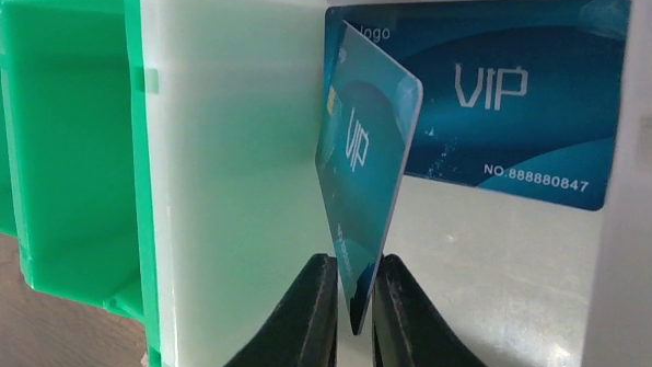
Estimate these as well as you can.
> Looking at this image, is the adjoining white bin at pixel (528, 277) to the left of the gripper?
No.
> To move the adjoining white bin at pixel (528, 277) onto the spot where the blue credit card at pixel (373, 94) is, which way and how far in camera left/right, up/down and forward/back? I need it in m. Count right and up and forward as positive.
(-0.053, 0.057, -0.035)
